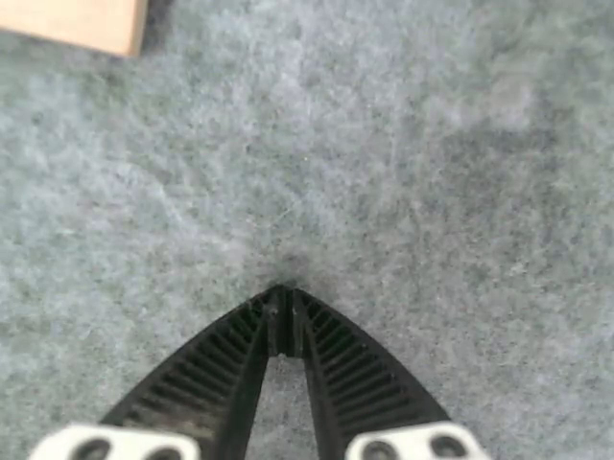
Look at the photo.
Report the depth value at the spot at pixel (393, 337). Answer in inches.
4.9in

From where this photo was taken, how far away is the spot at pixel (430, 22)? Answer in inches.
4.2in

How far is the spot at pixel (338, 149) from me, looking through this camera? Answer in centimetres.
11.1cm

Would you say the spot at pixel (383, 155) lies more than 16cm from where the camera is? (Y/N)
N

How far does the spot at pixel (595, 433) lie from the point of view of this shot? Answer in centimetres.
14.1cm

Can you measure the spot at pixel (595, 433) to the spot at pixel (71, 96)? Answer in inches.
7.2in

